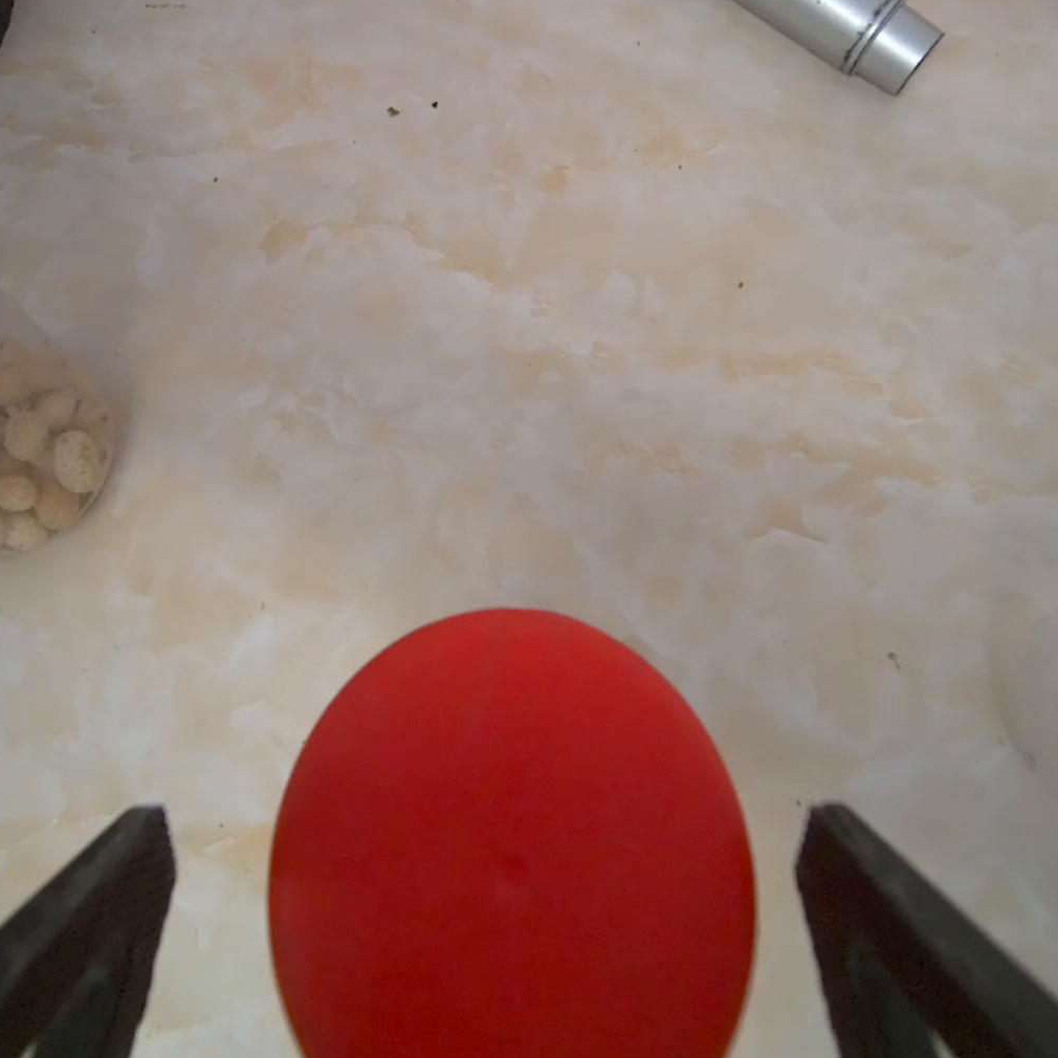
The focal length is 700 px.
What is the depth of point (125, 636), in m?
0.231
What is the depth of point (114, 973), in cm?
8.4
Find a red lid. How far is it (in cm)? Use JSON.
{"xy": [516, 891], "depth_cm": 8.1}
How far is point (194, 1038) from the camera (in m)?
0.194
